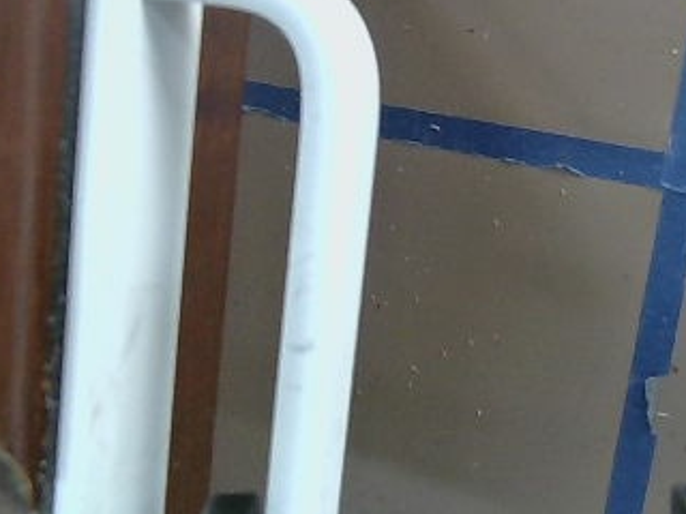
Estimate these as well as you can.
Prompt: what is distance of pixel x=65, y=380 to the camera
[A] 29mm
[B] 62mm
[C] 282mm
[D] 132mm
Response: D

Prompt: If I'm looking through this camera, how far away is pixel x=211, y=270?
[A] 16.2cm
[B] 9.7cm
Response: A

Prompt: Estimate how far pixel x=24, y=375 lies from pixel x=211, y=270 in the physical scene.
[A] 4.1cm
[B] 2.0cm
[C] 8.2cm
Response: A

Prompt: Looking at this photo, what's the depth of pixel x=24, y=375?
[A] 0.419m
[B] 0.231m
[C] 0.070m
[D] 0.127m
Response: D

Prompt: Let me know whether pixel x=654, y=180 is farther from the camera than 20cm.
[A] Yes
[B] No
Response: A

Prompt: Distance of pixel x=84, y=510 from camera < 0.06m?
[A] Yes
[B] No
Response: B

